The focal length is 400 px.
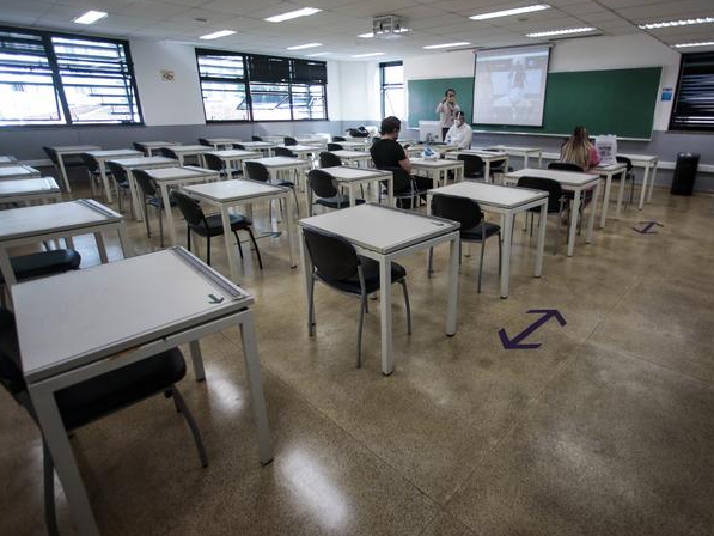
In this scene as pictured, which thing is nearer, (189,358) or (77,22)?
(189,358)

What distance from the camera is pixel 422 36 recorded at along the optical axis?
7486mm

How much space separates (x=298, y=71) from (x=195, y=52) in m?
2.93

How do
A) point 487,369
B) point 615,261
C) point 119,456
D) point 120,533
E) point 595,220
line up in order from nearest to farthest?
point 120,533 → point 119,456 → point 487,369 → point 615,261 → point 595,220

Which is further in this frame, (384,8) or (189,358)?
(384,8)

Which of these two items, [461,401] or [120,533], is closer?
[120,533]

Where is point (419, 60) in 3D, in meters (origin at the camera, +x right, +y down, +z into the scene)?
(1.68, -5.60, 10.67)

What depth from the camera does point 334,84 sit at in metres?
12.2

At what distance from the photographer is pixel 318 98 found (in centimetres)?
1203

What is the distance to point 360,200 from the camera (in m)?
4.68

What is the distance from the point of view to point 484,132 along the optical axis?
9844mm

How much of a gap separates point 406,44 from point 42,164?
24.8 ft

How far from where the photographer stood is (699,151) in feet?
23.4

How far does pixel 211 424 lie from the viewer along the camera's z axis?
1.91 metres

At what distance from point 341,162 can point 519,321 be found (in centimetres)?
376

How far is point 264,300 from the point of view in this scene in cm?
317

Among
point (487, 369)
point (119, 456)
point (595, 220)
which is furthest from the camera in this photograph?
point (595, 220)

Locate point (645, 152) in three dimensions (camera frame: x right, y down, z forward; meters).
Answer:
(5.63, -2.26, 7.71)

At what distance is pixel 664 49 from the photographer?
23.3 ft

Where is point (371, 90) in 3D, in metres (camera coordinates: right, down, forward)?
(0.46, -5.70, 12.73)

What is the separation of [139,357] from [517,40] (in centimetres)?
921

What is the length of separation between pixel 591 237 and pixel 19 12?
27.9 feet

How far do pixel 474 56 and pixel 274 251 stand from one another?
797 centimetres
